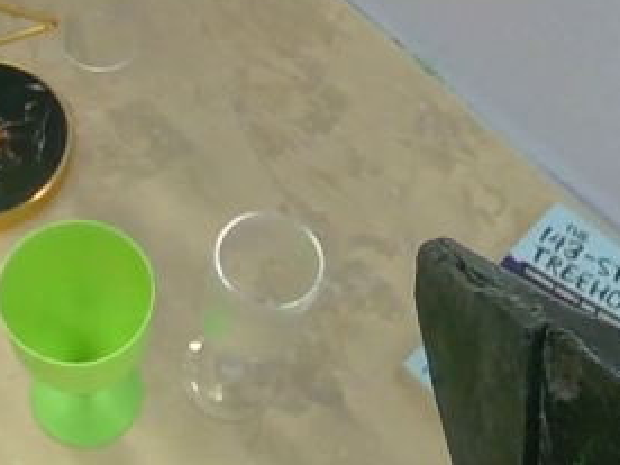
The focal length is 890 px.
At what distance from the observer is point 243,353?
50.9cm

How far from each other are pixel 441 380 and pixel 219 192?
560mm

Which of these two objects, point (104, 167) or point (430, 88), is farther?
point (430, 88)

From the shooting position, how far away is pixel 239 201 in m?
0.691

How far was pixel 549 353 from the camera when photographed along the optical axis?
10.2 cm

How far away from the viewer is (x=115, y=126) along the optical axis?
2.307 ft

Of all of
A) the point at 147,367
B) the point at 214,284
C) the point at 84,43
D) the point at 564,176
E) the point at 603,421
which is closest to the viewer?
the point at 603,421

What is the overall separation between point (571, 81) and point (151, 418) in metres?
0.407

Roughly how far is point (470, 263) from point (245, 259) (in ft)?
1.167

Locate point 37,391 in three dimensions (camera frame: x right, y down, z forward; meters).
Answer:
(-0.184, 0.108, 0.585)

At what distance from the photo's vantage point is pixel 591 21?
666 mm

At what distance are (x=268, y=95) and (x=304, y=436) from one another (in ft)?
0.946

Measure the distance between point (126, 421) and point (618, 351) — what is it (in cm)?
52.6

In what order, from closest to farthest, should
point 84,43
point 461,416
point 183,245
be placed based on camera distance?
point 461,416
point 183,245
point 84,43

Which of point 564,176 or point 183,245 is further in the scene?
point 564,176

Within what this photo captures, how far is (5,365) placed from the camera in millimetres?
593

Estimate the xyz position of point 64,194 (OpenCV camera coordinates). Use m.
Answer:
(-0.190, -0.029, 0.665)

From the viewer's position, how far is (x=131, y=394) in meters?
0.599

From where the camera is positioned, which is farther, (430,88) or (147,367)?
(430,88)

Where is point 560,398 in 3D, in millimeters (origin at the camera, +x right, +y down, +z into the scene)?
(26, 17, 99)

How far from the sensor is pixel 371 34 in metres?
0.801

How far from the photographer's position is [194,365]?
2.033 feet

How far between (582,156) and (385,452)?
0.296 metres
